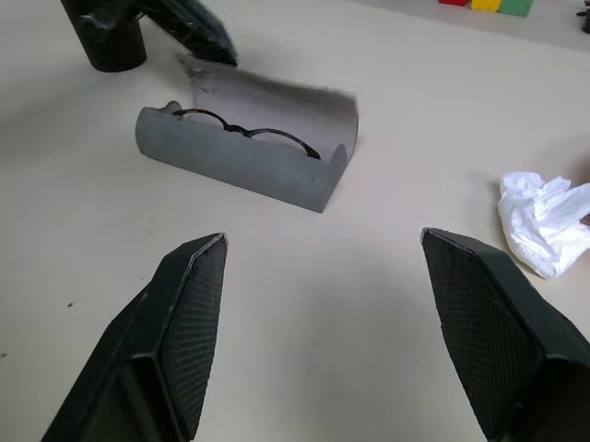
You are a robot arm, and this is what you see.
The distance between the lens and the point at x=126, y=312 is 65mm.
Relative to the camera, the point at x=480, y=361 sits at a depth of 71mm.
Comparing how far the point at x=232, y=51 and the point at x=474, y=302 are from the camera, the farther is the point at x=232, y=51.
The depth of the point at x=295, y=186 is 244mm.
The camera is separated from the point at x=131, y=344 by 59mm.
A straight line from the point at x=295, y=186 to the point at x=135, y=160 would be 142mm long.
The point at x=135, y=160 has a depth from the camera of 295mm.
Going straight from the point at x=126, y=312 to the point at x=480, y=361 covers 68mm.
